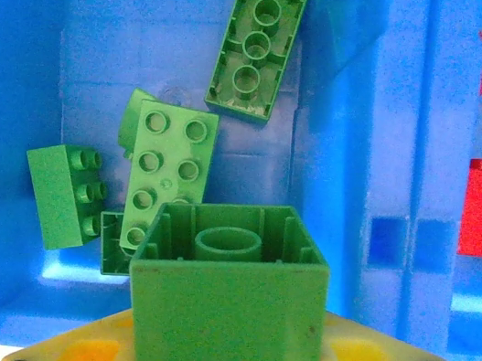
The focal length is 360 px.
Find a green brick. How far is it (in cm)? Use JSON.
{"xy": [230, 279], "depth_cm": 5.9}
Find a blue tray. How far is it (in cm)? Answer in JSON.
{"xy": [38, 58], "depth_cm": 17.1}
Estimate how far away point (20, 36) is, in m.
0.156
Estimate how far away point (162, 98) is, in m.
0.189
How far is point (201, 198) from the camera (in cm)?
14.7
